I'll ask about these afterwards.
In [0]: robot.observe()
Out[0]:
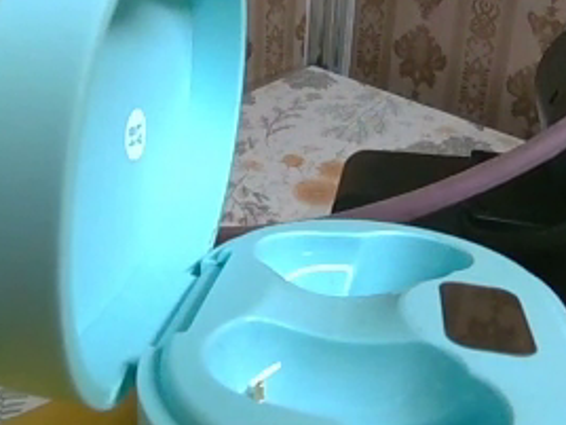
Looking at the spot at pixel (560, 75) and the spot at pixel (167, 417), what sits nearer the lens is the spot at pixel (167, 417).
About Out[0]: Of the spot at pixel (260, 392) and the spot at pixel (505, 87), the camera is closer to the spot at pixel (260, 392).
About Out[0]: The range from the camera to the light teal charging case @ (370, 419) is 7.2 centimetres.
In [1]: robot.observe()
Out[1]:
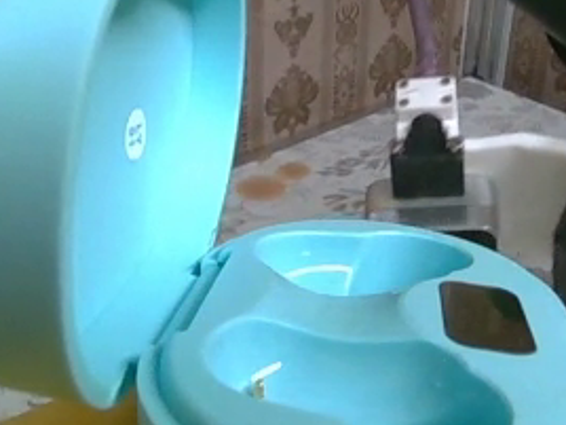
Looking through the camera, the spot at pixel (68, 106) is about 5.1 centimetres away.
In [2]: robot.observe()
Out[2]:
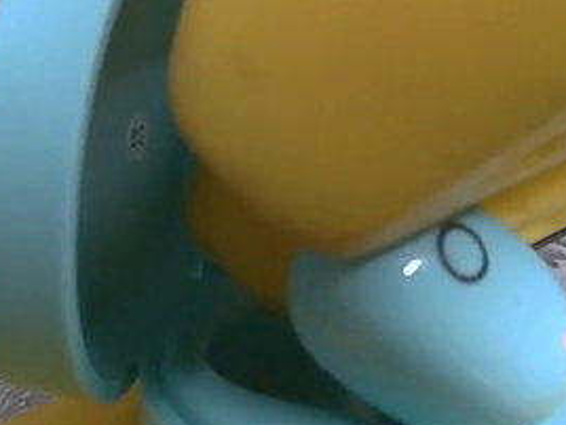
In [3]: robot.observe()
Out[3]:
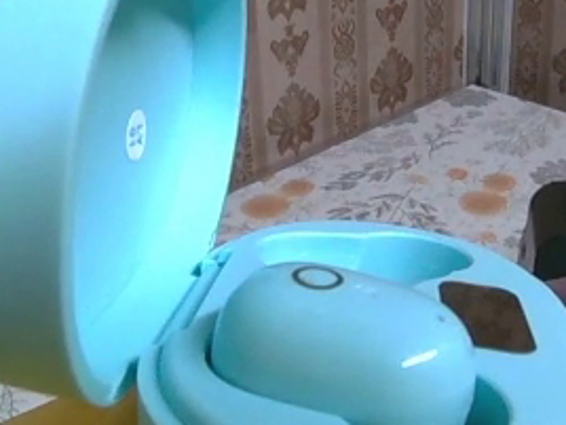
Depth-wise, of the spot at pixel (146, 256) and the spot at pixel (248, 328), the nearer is the spot at pixel (248, 328).
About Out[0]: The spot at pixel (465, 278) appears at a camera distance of 8.9 centimetres.
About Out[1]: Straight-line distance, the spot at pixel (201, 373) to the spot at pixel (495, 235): 19.1 centimetres.
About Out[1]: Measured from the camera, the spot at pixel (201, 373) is 6.5 centimetres away.
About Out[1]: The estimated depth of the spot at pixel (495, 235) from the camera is 24.3 centimetres.
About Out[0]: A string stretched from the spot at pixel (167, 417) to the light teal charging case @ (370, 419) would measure 1.8 centimetres.
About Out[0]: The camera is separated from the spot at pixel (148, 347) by 7.4 centimetres.
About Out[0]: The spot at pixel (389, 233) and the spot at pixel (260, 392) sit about 3.4 centimetres from each other.
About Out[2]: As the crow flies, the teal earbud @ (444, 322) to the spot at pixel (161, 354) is 2.6 centimetres.
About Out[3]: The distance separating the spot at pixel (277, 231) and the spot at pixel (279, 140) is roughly 70.7 centimetres.
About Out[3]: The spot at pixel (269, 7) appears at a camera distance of 73.3 centimetres.
